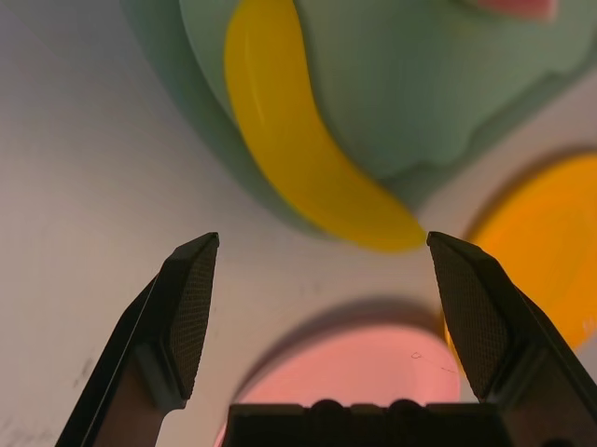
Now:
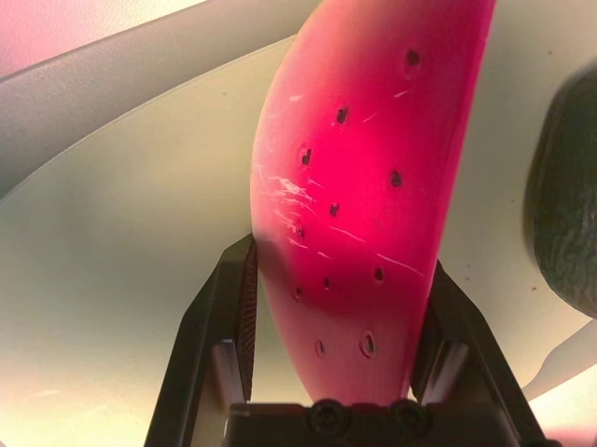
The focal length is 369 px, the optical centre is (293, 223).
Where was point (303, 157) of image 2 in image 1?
out of view
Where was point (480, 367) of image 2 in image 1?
on the gripper
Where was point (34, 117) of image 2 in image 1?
out of view
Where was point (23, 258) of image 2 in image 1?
out of view
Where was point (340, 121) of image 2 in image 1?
out of view
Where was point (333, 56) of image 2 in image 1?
out of view
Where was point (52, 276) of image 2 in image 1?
out of view
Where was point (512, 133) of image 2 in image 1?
out of view
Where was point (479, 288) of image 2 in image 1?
out of view
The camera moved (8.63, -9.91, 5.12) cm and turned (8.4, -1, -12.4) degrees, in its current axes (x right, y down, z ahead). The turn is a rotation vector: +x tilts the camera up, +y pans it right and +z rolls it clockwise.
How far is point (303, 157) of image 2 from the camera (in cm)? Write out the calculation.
Match in image 1: out of view, so can't triangulate
Depth by eye ≈ 9.6 cm
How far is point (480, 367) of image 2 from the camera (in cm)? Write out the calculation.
Match in image 1: it moves with the camera, so can't triangulate
Depth by eye ≈ 7.5 cm
